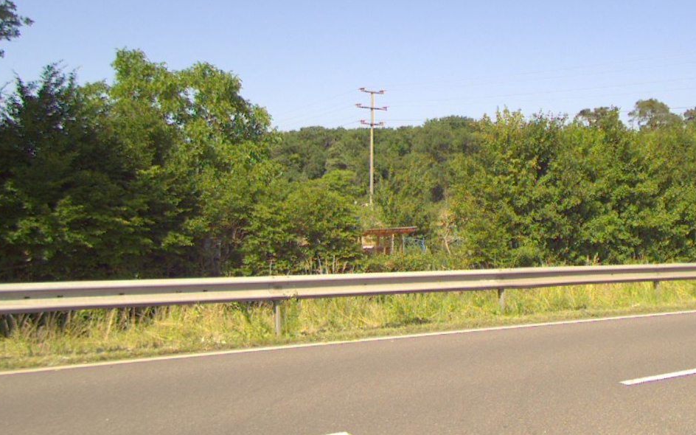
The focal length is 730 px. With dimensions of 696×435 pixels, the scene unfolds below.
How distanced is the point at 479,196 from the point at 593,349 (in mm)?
17542

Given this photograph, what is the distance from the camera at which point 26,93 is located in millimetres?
17687

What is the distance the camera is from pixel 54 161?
16.1 meters

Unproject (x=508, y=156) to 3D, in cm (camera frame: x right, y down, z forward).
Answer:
(556, -202, 2482)

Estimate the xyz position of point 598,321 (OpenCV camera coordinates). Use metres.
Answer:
(3.69, 1.46, 10.46)

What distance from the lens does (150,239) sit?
17997 mm

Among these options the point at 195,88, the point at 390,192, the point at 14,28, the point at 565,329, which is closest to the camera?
the point at 565,329

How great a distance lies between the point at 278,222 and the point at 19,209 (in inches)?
257

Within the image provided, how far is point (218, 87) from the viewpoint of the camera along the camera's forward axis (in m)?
24.9

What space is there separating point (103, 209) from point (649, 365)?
1307 centimetres

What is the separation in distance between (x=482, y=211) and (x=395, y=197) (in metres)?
13.7

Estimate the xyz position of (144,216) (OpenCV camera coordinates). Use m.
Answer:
(-4.78, -0.01, 17.54)

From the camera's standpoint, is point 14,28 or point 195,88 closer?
point 14,28

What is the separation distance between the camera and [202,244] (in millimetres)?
20808

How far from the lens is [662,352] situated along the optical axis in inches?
315

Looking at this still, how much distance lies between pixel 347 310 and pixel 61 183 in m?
8.57

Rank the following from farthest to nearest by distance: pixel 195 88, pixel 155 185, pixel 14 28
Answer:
pixel 195 88, pixel 155 185, pixel 14 28

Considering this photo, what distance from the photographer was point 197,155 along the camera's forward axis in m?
24.7

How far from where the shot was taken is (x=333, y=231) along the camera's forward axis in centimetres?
2150

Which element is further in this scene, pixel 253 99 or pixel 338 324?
pixel 253 99

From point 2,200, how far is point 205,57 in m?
10.6

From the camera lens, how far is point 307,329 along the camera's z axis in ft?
31.7

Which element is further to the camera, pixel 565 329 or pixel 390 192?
pixel 390 192
